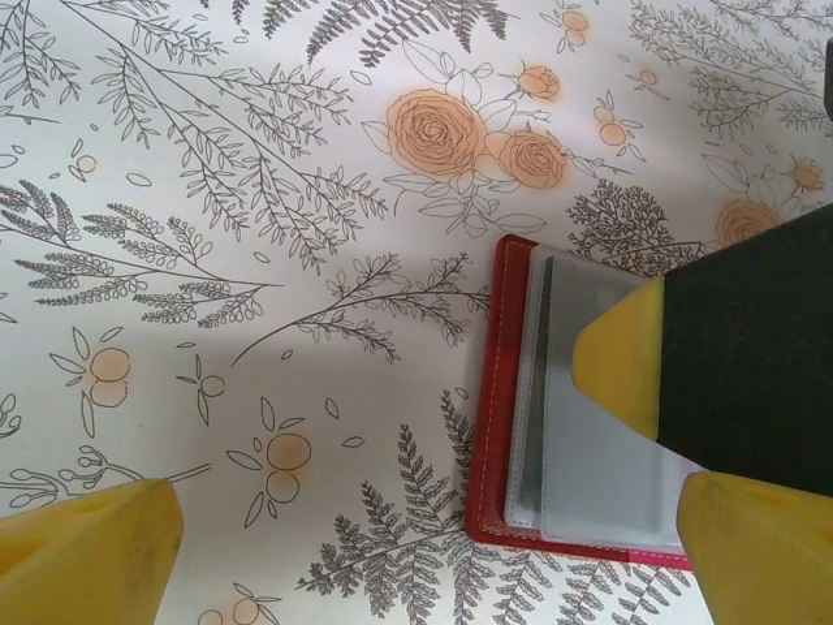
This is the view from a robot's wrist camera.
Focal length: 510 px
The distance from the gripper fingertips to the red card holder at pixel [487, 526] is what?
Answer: 7.2 centimetres
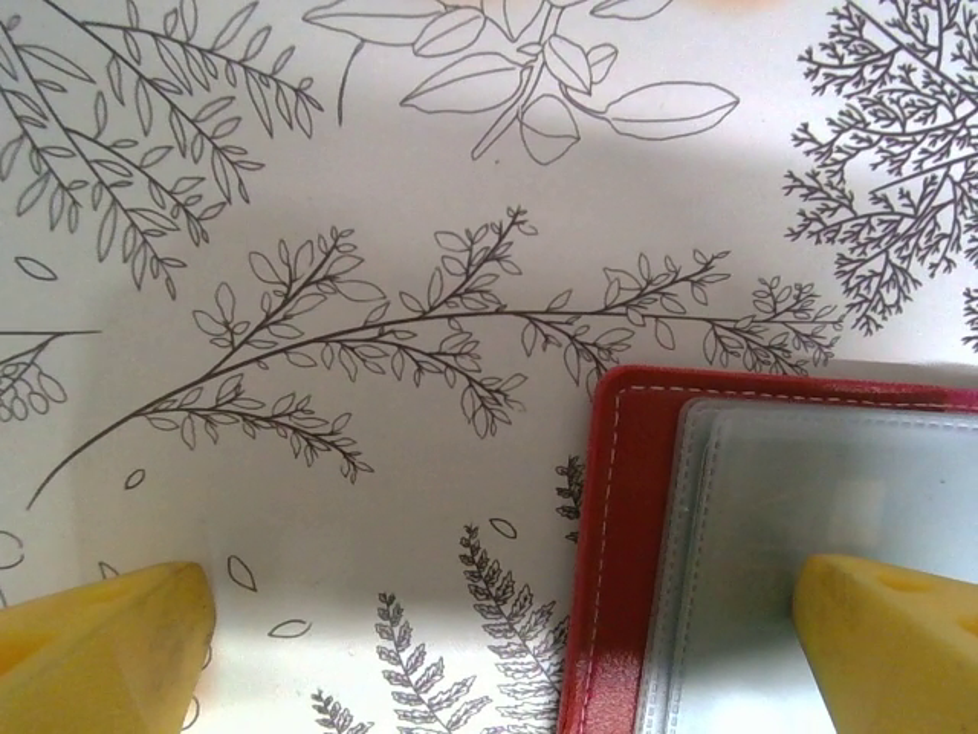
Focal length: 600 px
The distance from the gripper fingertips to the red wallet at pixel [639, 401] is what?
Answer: 3.6 centimetres
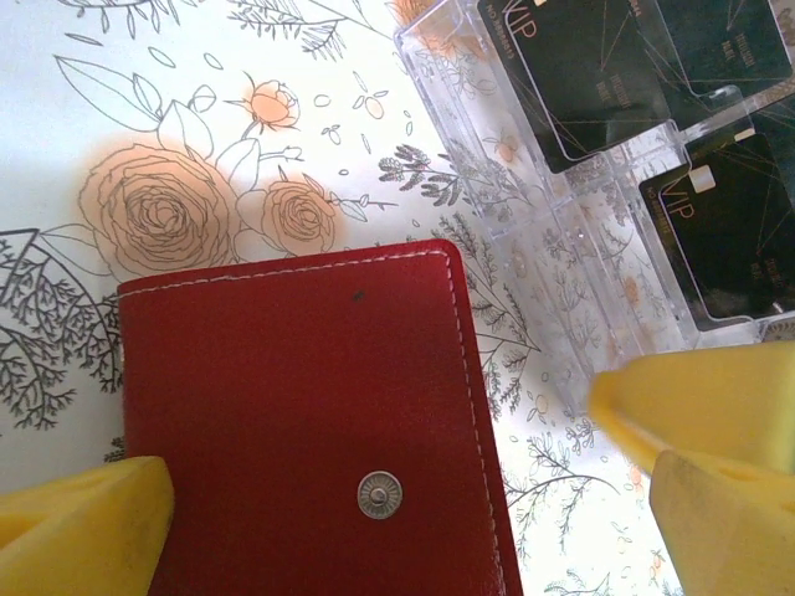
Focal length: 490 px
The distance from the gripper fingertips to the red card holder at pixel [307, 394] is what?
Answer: 2.6 centimetres
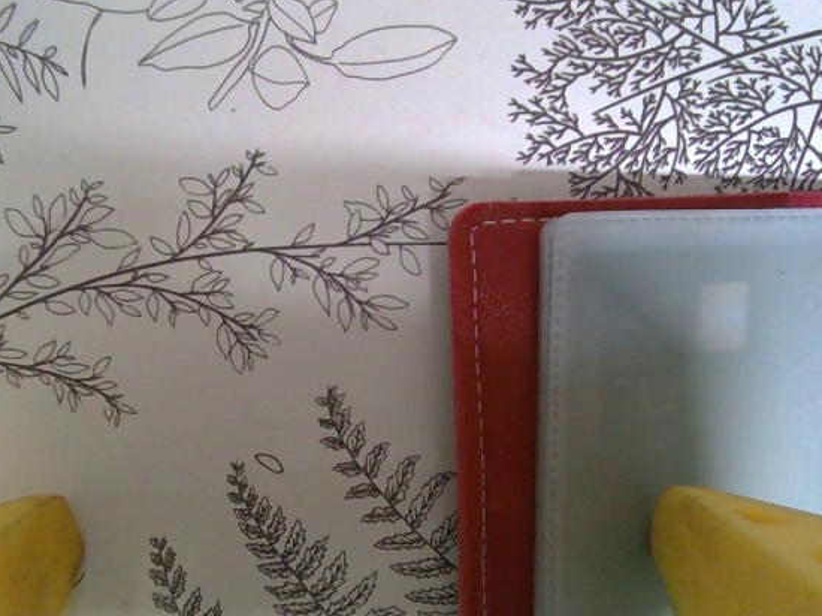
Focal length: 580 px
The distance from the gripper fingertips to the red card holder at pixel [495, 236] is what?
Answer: 5.0 centimetres
